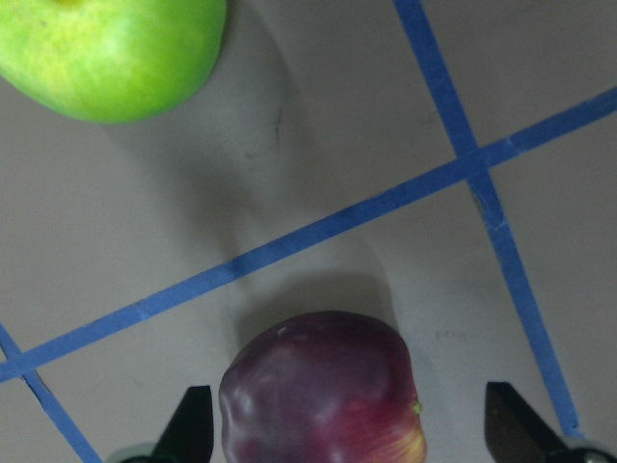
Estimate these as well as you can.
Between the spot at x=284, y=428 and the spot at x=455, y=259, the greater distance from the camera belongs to the spot at x=455, y=259.
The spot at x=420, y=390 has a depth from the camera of 9 in.
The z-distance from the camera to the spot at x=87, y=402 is 9 in.
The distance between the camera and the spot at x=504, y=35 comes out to 7 in.
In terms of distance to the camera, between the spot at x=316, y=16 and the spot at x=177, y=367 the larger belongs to the spot at x=177, y=367.
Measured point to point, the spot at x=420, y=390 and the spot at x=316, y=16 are 7 in apart.
